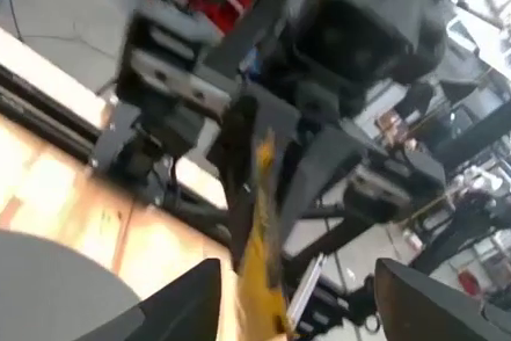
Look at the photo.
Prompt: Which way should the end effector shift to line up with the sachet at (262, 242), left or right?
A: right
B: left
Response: B: left

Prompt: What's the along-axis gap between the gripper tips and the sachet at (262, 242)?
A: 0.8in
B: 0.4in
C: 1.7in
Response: A: 0.8in

